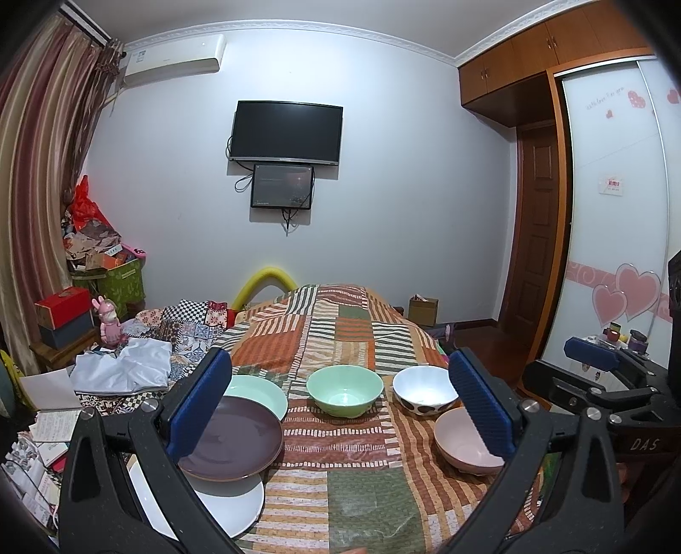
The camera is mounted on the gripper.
**Question:** How far does the camera sit from the spot at pixel x=184, y=175?
**Answer:** Roughly 1.46 m

**Question:** What's the straight distance from the spot at pixel x=126, y=242 over to the spot at pixel x=184, y=175?
**Answer:** Roughly 0.68 m

**Question:** Compute the depth of the spot at pixel x=361, y=474 in camera coordinates.
**Answer:** Roughly 0.28 m

